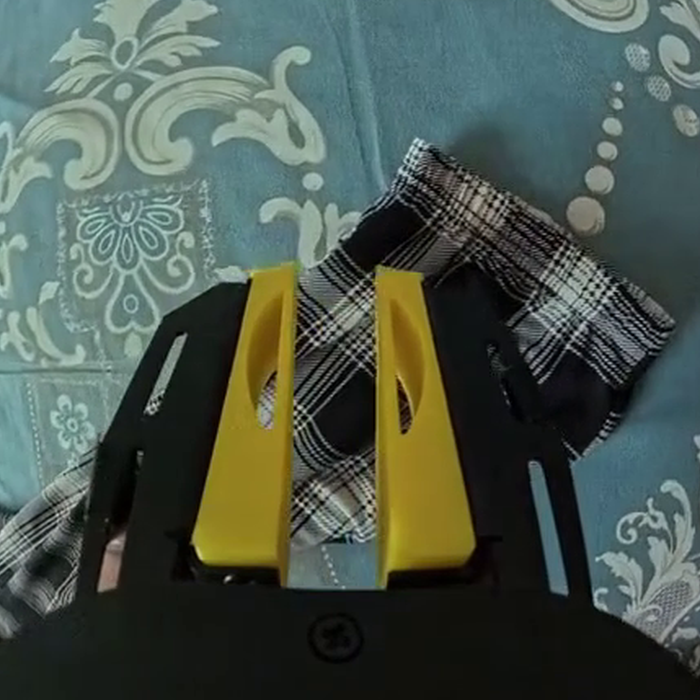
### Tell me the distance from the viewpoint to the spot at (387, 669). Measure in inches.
1.9 inches

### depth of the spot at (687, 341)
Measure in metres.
0.209 metres

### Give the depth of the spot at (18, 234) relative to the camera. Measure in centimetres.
27.4 centimetres

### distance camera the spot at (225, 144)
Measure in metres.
0.245 metres

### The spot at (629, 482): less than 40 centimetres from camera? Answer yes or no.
yes

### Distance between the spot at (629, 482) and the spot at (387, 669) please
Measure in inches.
9.0 inches

